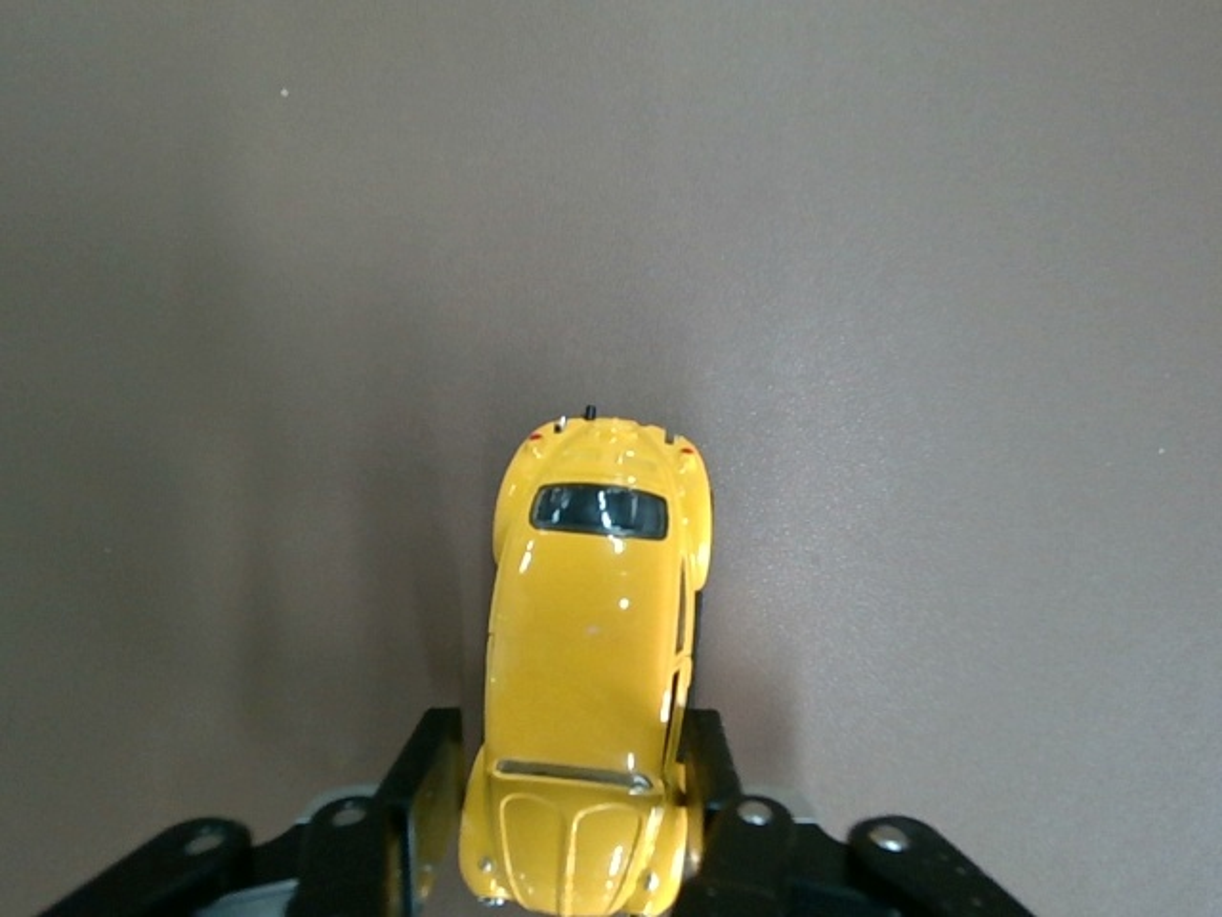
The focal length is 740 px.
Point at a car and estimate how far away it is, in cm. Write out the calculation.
Position in the image: (579, 816)
Opposite edges: (487, 653), (692, 675)
Apparent size = √((692 − 487)² + (675 − 653)²) = 206 px
True size ≈ 3.8 cm
Distance = focal length × true size ÷ apparent size = 740 × 3.8 ÷ 206 = 13.7 cm
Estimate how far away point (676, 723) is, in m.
0.136
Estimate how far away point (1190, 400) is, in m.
0.167
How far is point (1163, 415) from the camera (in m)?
0.167
